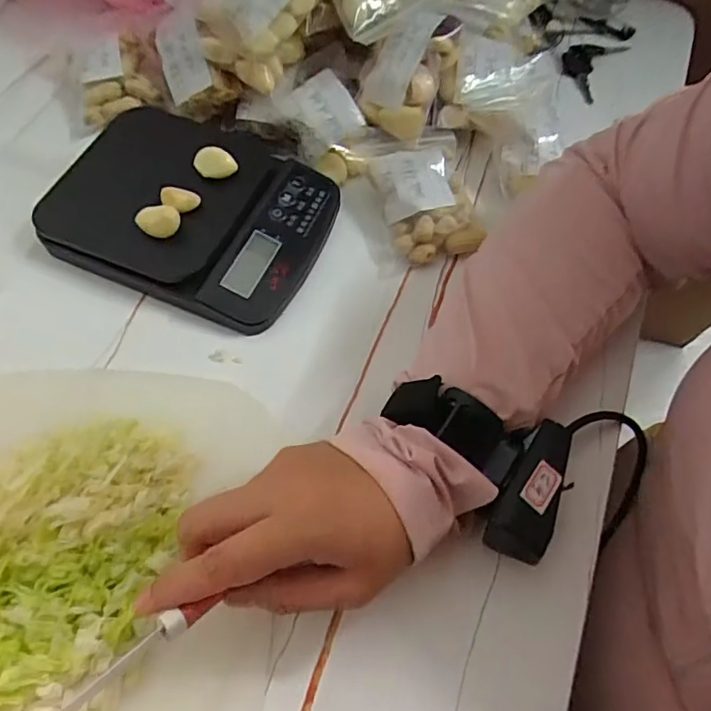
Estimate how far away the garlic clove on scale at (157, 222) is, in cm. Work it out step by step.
Edge pixels: (134, 222), (180, 222)
Real size ~ 2.9 cm
Apparent size = 180 - 134 = 46 px
Focal length ~ 540 px
Depth = focal length * real size / apparent size = 540 * 2.9 / 46 = 34.0 cm
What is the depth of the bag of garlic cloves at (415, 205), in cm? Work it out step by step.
Edge pixels: (384, 133), (411, 266)
Real size ~ 9.6 cm
Apparent size = sqrt((411 - 384)**2 + (266 - 133)**2) = 136 px
Depth = focal length * real size / apparent size = 540 * 9.6 / 136 = 38.1 cm
